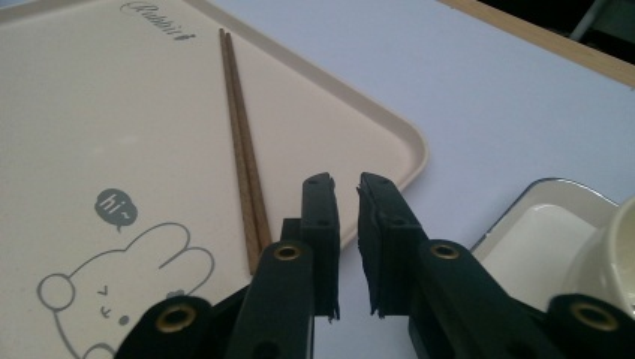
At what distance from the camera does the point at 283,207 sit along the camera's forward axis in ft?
0.650

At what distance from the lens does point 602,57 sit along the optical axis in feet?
1.232

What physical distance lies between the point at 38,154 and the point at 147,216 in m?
0.094

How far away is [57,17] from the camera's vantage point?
0.317 metres

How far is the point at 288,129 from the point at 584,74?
0.986 ft

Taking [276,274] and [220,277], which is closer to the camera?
[276,274]

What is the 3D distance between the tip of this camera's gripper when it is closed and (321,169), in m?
0.107

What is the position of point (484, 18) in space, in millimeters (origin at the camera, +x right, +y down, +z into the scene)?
(215, -207, 416)

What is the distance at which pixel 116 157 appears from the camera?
0.214 metres

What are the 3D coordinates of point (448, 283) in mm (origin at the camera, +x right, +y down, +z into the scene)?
(24, 19, 60)

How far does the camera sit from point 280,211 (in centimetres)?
19.6

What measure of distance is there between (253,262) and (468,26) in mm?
348

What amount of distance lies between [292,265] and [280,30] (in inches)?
12.40

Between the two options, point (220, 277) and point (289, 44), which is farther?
point (289, 44)

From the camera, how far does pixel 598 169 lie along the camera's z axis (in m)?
0.238

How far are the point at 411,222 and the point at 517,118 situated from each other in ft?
0.808

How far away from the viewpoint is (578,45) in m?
0.390

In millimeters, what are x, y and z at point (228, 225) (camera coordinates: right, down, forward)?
(-51, 27, 189)

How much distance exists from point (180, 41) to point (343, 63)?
6.06 inches

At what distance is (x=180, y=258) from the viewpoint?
0.573ft

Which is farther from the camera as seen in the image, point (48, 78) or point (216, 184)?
point (48, 78)

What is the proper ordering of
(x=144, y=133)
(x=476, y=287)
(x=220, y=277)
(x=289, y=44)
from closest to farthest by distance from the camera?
1. (x=476, y=287)
2. (x=220, y=277)
3. (x=144, y=133)
4. (x=289, y=44)

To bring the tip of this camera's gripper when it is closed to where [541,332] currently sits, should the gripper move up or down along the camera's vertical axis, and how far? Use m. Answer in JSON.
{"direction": "down", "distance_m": 0.017}

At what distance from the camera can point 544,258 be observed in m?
0.190

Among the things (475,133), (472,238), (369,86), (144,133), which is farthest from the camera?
(369,86)

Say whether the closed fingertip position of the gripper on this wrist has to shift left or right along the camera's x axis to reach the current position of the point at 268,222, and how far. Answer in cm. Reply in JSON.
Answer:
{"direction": "left", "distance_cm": 3.7}

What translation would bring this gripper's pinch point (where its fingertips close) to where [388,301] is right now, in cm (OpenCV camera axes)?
(0.8, 2.3, -3.4)
